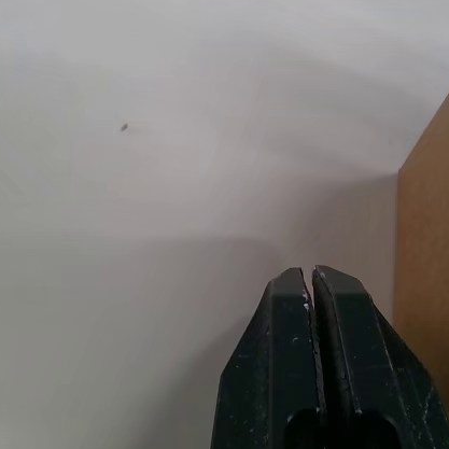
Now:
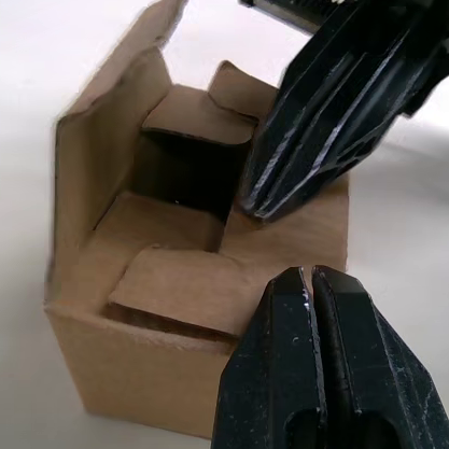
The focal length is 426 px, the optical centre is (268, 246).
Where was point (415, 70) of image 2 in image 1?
moved
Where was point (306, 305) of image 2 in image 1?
on the gripper
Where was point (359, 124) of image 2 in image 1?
moved
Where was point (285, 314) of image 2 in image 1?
on the gripper
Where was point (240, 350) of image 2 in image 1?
on the gripper
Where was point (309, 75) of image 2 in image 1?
moved
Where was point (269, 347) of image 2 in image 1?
on the gripper
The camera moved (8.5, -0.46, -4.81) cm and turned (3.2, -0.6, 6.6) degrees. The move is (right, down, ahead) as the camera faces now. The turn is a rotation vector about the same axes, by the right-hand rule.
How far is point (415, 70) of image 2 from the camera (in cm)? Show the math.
Same point in image 1: it moved, so can't triangulate
Depth: about 11.3 cm
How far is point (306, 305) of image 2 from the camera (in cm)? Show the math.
Same point in image 1: it moves with the camera, so can't triangulate
Depth: about 7.6 cm
